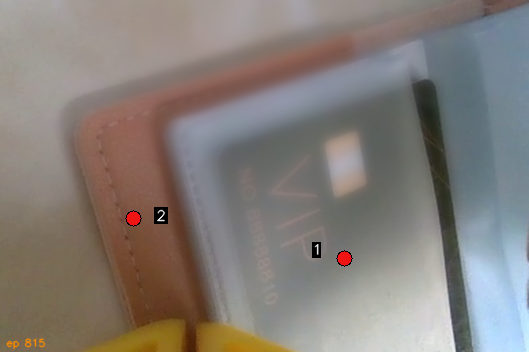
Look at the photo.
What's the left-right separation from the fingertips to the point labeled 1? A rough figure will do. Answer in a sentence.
The off-center distance of the point labeled 1 from the gripper centerline is 0.03 m right.
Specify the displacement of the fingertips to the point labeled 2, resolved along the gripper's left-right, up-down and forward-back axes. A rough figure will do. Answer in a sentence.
Expressed in the hand's own frame, the displacement to the point labeled 2 is 0.01 m left, 0.02 m up and 0.01 m forward.
